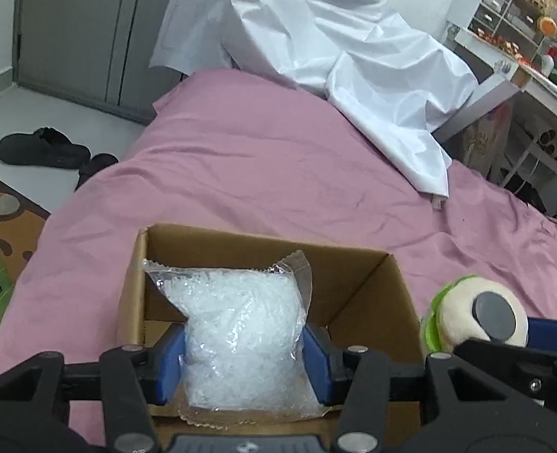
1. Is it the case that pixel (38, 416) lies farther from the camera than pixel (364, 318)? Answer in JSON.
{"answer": false}
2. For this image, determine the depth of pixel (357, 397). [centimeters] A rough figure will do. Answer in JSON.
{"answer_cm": 8}
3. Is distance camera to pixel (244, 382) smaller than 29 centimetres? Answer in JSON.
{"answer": true}
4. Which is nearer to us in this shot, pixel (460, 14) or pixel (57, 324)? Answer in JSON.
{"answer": "pixel (57, 324)"}
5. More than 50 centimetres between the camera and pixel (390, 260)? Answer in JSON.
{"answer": false}
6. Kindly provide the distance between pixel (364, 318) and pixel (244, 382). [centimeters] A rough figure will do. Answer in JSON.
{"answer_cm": 14}
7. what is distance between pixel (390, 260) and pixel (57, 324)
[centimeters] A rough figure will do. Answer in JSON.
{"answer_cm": 22}
